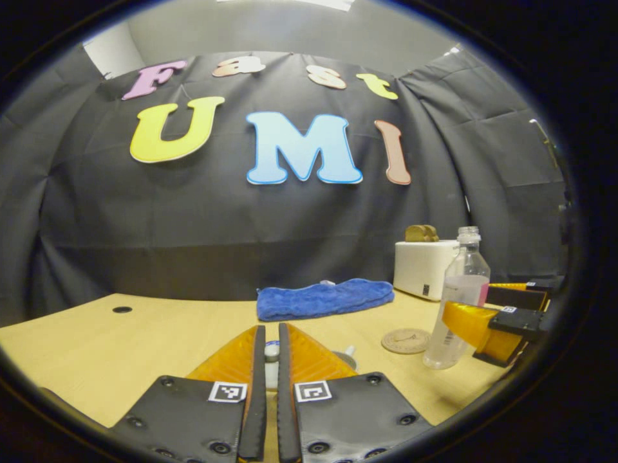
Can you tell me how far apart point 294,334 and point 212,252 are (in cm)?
51.3

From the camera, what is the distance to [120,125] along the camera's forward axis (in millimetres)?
426

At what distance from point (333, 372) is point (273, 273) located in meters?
0.555

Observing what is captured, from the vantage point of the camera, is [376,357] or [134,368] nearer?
[134,368]

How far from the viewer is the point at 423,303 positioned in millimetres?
467

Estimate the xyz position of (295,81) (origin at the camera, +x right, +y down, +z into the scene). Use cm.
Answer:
(-1.4, -75.6, 68.9)

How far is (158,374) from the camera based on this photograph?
152 millimetres

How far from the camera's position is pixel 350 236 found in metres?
0.678

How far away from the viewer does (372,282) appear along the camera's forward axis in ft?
2.003

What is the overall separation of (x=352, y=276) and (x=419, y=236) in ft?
0.891

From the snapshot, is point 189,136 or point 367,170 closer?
point 189,136

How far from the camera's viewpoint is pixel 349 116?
71.9 cm

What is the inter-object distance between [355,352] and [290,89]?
992 mm

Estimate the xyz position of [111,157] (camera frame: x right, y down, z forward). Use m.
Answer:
(-0.659, -0.313, 0.415)

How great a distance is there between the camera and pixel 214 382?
0.055 meters

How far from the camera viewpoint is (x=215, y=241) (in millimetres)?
555

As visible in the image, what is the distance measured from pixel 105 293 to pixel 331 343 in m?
0.753

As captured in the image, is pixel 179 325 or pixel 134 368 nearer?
pixel 134 368

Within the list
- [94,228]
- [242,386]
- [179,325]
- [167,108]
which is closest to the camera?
[242,386]

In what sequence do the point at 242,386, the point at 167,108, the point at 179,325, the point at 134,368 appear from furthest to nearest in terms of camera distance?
1. the point at 167,108
2. the point at 179,325
3. the point at 134,368
4. the point at 242,386

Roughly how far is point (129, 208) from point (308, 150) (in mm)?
629

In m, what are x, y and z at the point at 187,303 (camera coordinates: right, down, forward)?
(-0.350, 0.247, 0.496)

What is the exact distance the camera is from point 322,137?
2.196 feet
